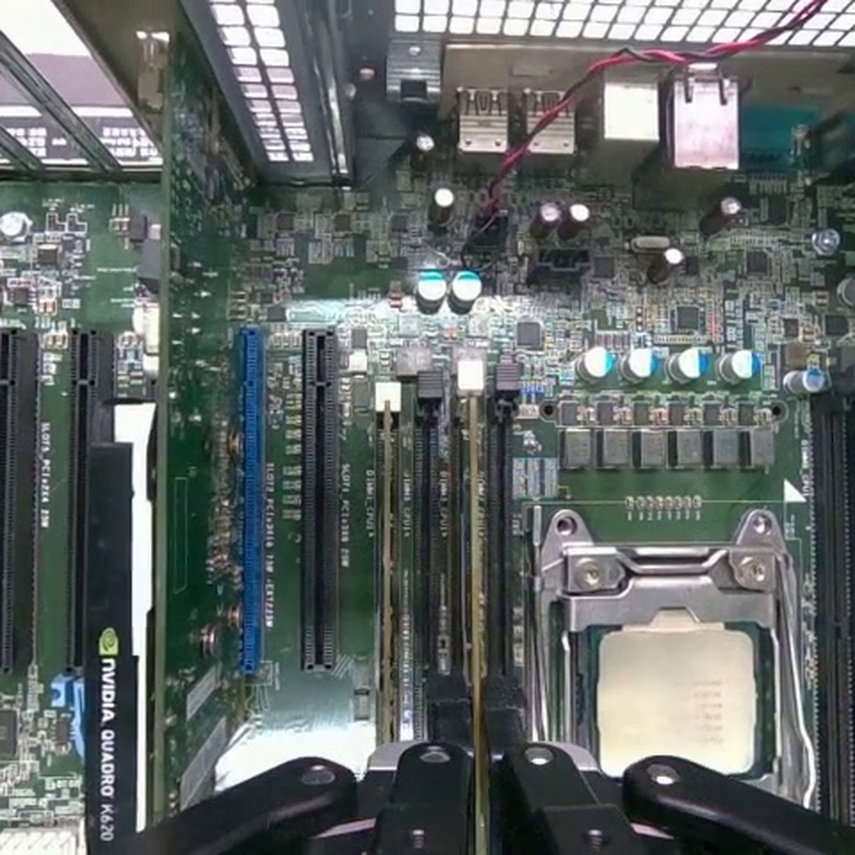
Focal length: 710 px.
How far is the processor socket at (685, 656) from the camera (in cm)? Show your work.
Real span ≈ 7.5 cm
Endpoints: (531, 656), (800, 656)
Span in pixels = 800 − 531 = 269 px
Depth = focal length × real span / span in pixels = 710 × 7.5 / 269 = 19.8 cm
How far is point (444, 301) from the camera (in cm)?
19.8
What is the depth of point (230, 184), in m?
0.166
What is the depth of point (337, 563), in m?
0.192
